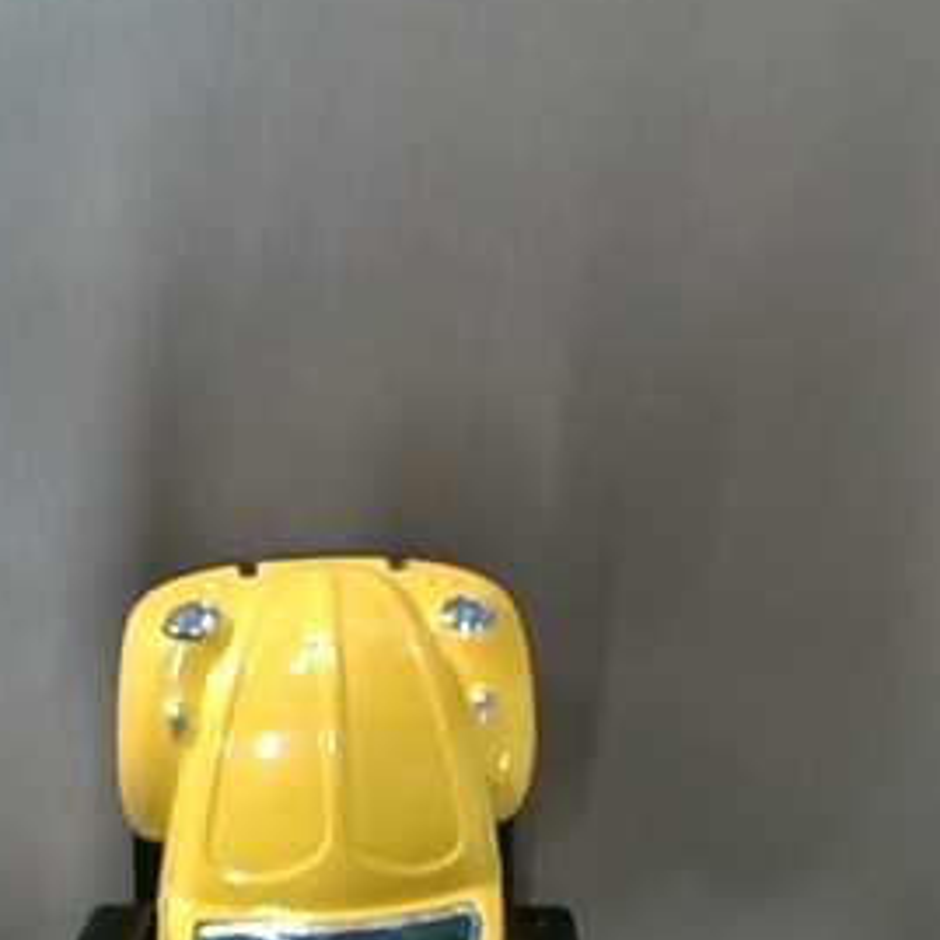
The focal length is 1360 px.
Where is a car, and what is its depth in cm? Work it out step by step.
Pixel: (326, 711)
Edges: (155, 922), (504, 922)
Apparent span = 504 - 155 = 349 px
Actual span ~ 3.5 cm
Depth = focal length * actual span / apparent span = 1360 * 3.5 / 349 = 13.6 cm
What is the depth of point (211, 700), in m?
0.137
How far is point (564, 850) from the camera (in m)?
0.171
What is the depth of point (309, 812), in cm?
13.1
